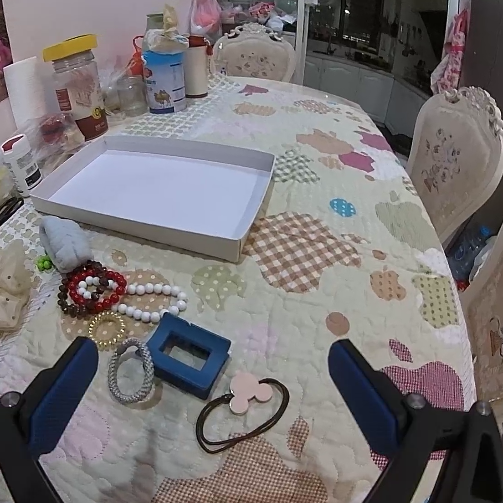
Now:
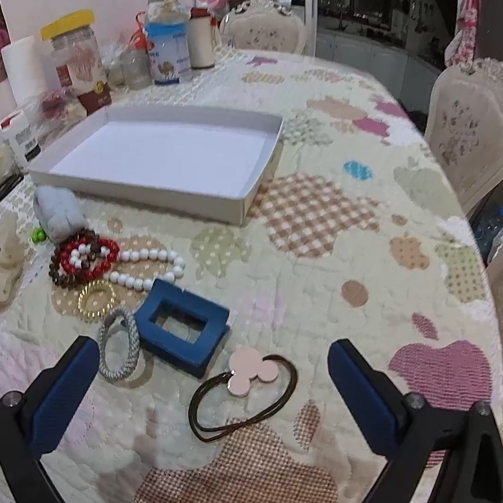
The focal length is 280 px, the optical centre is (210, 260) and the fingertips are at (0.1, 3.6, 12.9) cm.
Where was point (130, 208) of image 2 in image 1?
[133, 243]
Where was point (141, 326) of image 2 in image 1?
[153, 355]
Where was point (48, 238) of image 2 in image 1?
[55, 267]
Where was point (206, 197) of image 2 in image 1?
[205, 236]
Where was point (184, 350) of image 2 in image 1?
[192, 376]
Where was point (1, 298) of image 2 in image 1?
[10, 324]
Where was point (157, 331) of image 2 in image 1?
[166, 358]
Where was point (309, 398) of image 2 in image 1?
[299, 415]
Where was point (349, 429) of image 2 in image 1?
[335, 440]
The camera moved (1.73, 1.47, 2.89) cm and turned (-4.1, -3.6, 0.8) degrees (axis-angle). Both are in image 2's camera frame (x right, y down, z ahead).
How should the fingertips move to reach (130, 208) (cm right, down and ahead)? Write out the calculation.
Same point in image 1: (133, 243)
Lens distortion: small
Corrected for the turn = (133, 243) rotated by (4.1, 3.6, -0.8) degrees = (151, 224)
Parallax in x = 151 - 130 = 21 px
Pixels from centre = 151 - 210 = -59 px
Depth = (focal length * move right - pixels from centre * move ahead) / parallax = (280 * 1.73 - (-59) * 2.89) / 21 = (484.4 - (-170.51)) / 21 = 654.91 / 21 = 31.2 cm
Right of the camera ~ -9.4 cm
Down from the camera ~ -6.0 cm
From the fingertips = (right, down, depth) - fingertips = (-9.4, -6.0, 31.2) - (0.1, 3.6, 12.9) = (-9.5, -9.6, 18.3) cm
Would closing now pinch that exact spot? no
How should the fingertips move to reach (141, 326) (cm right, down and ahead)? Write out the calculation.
Same point in image 1: (153, 355)
Lens distortion: small
Corrected for the turn = (153, 355) rotated by (4.1, 3.6, -0.8) degrees = (173, 333)
Parallax in x = 173 - 141 = 32 px
Pixels from centre = 173 - 210 = -37 px
Depth = (focal length * move right - pixels from centre * move ahead) / parallax = (280 * 1.73 - (-37) * 2.89) / 32 = (484.4 - (-106.93)) / 32 = 591.33 / 32 = 18.5 cm
Right of the camera ~ -4.8 cm
Down from the camera ~ 4.6 cm
From the fingertips = (right, down, depth) - fingertips = (-4.8, 4.6, 18.5) - (0.1, 3.6, 12.9) = (-4.9, 1.0, 5.6) cm
Would closing now pinch that exact spot? no
